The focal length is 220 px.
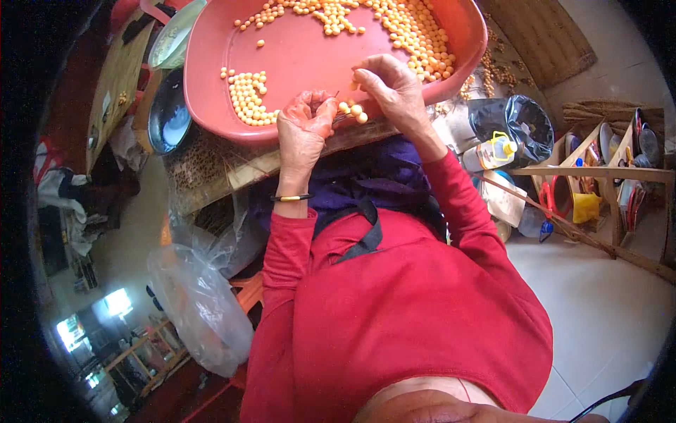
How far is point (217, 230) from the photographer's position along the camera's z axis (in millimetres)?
645

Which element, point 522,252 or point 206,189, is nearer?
point 206,189

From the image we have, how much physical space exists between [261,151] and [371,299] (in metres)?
0.302

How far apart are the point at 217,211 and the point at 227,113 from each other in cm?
48.2

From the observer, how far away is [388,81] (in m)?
0.248

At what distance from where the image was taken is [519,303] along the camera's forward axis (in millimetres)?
168

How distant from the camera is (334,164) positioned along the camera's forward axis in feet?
1.411

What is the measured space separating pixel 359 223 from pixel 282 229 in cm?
12.3

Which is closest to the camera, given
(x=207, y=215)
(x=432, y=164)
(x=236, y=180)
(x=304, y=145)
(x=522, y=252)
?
(x=304, y=145)

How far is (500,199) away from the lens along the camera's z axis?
623mm

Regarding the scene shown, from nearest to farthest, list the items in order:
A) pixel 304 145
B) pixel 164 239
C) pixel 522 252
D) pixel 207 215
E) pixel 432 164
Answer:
pixel 304 145 < pixel 432 164 < pixel 522 252 < pixel 207 215 < pixel 164 239

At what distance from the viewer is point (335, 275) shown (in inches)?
10.65

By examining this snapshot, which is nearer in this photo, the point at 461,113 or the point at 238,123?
the point at 238,123

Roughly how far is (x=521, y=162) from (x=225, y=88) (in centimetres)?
84.9

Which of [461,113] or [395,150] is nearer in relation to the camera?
[395,150]

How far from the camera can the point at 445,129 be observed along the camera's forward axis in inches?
30.53

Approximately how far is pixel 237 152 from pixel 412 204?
342mm

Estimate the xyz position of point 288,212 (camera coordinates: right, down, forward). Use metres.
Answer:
(-0.095, 0.001, 0.281)

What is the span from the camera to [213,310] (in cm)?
51.7

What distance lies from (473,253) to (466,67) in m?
0.272

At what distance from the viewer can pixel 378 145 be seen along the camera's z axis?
0.399 metres

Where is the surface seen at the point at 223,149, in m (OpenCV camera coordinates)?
(-0.260, -0.119, 0.342)

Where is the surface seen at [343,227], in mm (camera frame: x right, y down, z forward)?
(-26, 25, 355)
